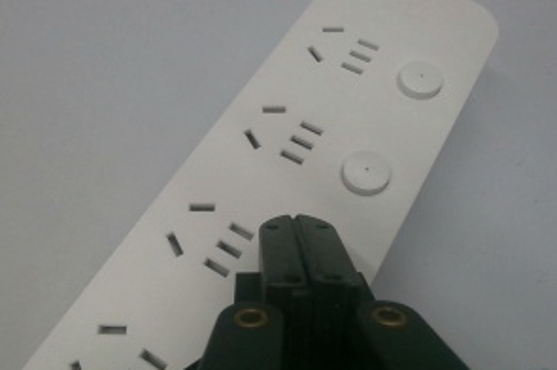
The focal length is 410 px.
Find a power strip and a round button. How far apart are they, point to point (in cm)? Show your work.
Power strip: pixel (323, 144), depth ≈ 13.0 cm
Round button: pixel (365, 170), depth ≈ 12.4 cm
Gap in the image plane ≈ 1.5 cm
Depth gap = 13.0 − 12.4 = 0.6 cm
Total distance = √(gap in the image plane² + depth gap²) = √(1.5² + 0.6²) = 1.6 cm
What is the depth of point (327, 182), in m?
0.124
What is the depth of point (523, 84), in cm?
17.6
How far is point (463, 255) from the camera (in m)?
0.146
